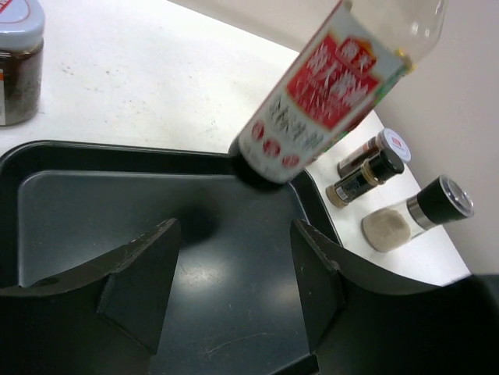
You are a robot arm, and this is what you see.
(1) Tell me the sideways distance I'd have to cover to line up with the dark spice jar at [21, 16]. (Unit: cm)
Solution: Left by 14.5 cm
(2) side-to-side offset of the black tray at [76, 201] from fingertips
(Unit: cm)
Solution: Left by 13.7 cm
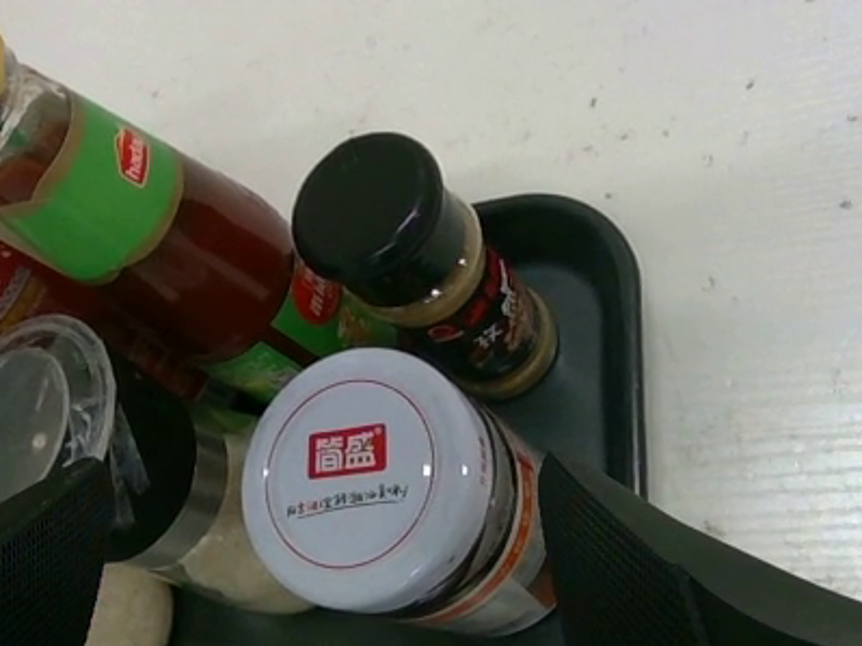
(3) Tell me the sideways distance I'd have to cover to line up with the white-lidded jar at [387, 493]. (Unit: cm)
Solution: Right by 1.3 cm
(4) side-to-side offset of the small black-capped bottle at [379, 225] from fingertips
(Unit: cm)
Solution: Right by 1.2 cm
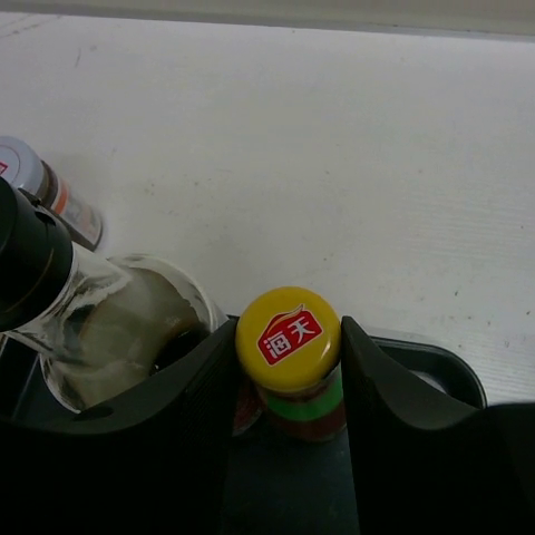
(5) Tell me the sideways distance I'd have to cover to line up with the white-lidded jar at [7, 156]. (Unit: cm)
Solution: Left by 19.3 cm
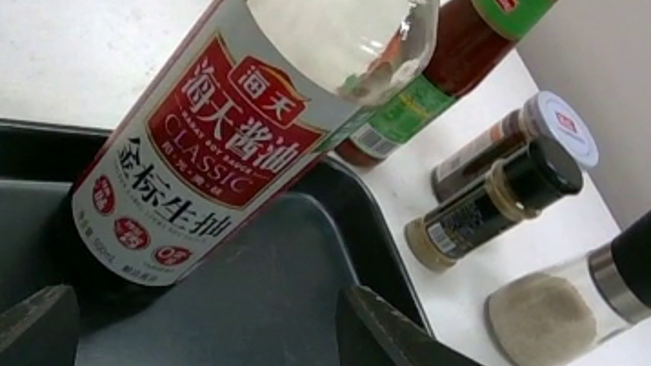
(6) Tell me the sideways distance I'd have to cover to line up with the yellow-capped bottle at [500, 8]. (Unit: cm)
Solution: Right by 15.5 cm
